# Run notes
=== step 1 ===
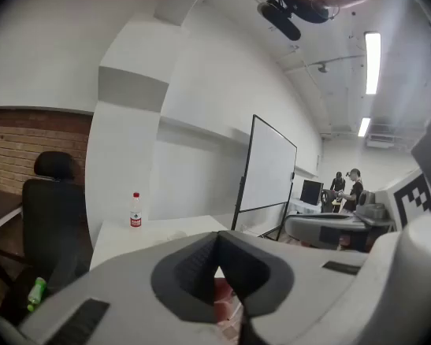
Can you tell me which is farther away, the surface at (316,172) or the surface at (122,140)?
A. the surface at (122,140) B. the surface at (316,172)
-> B.
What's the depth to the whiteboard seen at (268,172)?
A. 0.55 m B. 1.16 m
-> B.
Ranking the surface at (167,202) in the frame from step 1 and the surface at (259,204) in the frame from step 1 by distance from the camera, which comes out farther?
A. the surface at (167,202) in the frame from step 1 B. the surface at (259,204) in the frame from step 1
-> B.
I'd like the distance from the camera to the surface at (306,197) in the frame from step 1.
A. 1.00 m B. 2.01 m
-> B.
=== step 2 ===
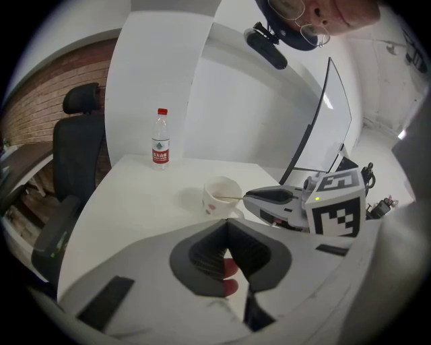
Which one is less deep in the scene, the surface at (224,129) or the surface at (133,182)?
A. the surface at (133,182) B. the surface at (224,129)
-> A.
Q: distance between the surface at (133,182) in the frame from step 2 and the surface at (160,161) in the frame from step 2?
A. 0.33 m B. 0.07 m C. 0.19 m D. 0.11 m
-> D.
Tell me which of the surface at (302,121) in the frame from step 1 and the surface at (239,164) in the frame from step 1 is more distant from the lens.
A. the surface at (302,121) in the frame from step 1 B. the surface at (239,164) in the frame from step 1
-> A.
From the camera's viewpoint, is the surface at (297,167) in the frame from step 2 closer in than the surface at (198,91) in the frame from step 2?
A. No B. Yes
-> A.
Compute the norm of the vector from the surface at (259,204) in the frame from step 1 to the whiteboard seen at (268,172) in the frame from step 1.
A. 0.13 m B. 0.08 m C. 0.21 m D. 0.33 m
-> D.
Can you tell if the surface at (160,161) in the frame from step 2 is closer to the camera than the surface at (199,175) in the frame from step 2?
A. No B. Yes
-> B.
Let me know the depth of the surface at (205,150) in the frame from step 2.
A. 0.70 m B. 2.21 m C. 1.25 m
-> A.
